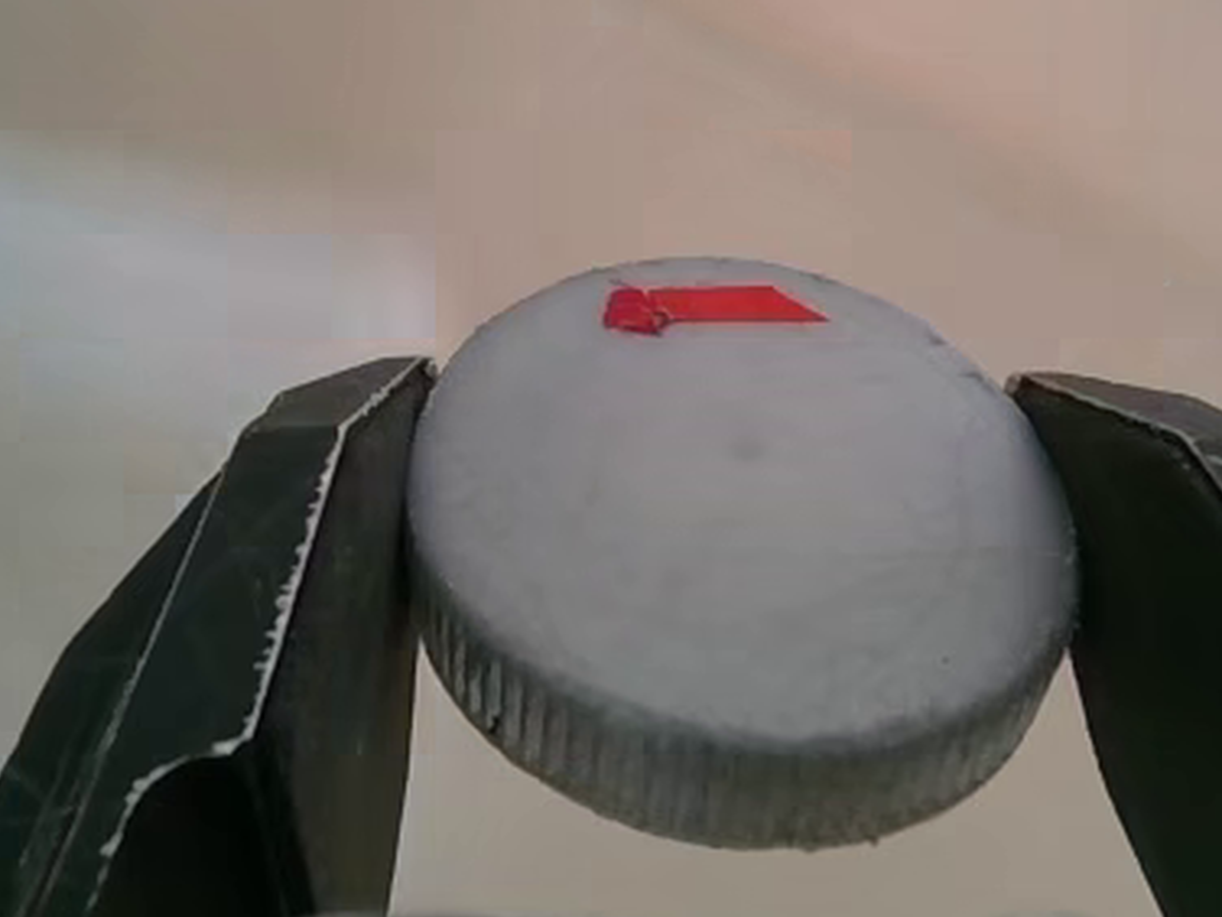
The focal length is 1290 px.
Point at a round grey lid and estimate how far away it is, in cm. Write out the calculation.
Pixel: (745, 551)
Opposite edges: (414, 552), (1074, 552)
Span in pixels = 1074 - 414 = 660 px
Actual span ≈ 4.3 cm
Distance from the camera = focal length × actual span / span in pixels = 1290 × 4.3 / 660 = 8.4 cm
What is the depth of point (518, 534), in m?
0.082
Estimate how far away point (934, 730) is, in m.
0.073
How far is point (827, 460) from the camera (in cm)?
8.7
